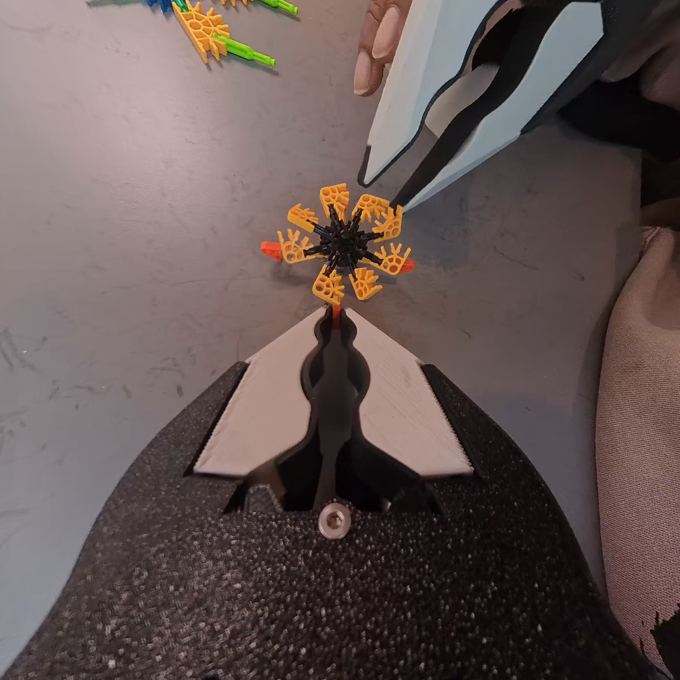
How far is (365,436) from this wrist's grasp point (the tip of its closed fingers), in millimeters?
89

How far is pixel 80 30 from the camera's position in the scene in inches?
6.24

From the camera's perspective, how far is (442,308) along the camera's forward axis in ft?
0.56

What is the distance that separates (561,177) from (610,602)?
0.27 metres

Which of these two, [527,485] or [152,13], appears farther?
[152,13]

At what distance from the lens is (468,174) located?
198mm

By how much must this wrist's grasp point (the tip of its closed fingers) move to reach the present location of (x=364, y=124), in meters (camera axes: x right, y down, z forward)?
(0.016, -0.128, 0.035)

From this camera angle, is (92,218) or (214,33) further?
(214,33)

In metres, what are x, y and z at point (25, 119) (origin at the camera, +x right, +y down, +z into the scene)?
(-0.157, -0.110, 0.143)

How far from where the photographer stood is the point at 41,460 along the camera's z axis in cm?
11.6

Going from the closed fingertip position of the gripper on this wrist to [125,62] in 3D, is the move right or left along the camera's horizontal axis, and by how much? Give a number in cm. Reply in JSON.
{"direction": "left", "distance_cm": 12.1}

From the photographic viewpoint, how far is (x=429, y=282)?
17.4 centimetres

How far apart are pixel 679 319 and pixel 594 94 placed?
182 millimetres

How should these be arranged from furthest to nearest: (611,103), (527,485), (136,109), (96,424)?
(611,103) → (136,109) → (96,424) → (527,485)

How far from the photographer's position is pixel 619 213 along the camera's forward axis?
0.727 feet

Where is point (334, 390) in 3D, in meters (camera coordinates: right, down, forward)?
(-0.003, 0.026, 0.148)

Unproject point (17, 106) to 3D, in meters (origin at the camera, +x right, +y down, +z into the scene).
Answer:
(-0.162, -0.117, 0.143)

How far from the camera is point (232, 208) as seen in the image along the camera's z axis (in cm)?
15.7

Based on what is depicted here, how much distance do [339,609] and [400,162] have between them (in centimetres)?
21.8

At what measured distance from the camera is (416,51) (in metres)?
0.10

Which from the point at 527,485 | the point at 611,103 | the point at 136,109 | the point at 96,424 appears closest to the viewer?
the point at 527,485

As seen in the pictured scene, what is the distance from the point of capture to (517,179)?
206mm

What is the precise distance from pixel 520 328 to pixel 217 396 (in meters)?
0.18

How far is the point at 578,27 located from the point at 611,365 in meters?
0.17

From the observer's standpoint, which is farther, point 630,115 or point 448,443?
point 630,115

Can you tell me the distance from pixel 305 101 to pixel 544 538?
0.775 feet

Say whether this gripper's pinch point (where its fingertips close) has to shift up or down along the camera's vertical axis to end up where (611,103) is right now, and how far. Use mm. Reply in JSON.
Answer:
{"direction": "up", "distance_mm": 167}
